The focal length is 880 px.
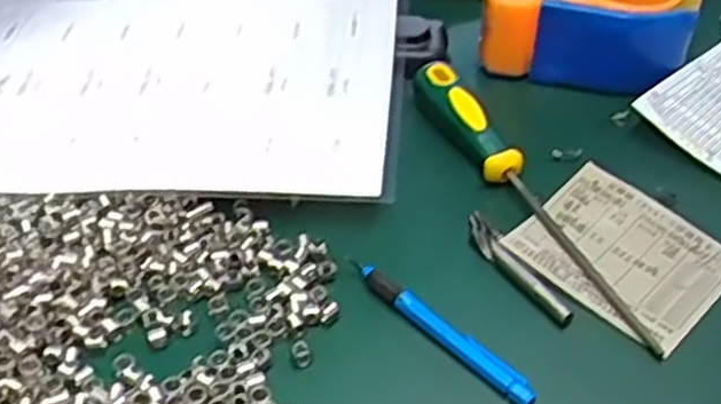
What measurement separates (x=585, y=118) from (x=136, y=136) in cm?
29.7

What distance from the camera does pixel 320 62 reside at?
603mm

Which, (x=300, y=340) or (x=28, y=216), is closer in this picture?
(x=300, y=340)

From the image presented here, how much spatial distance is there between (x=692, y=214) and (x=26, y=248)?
0.378 meters

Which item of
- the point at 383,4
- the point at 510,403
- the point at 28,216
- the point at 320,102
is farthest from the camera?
the point at 383,4

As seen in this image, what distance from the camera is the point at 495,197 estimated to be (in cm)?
53.6

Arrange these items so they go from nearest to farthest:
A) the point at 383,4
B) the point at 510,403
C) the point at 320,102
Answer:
the point at 510,403 < the point at 320,102 < the point at 383,4

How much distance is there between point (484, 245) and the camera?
501 millimetres

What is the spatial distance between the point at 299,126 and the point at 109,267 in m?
0.147

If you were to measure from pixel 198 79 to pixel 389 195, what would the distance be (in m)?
0.174

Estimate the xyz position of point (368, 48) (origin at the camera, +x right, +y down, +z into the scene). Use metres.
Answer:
(0.006, -0.105, 0.610)

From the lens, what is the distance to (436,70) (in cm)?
59.0

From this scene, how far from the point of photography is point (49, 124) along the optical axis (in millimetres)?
572

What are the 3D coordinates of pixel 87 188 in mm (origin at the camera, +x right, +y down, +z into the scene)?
(-162, -8, 532)

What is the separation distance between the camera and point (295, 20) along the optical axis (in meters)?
0.644

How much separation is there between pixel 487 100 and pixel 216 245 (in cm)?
24.0

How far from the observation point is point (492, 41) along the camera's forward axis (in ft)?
2.032

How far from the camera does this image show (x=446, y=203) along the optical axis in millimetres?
529

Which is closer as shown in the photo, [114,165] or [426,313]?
[426,313]

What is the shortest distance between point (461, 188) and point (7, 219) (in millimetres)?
265

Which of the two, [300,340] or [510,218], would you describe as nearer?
[300,340]

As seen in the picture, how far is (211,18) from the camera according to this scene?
65.1 cm

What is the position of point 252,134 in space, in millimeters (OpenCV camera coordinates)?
(-67, -42, 557)
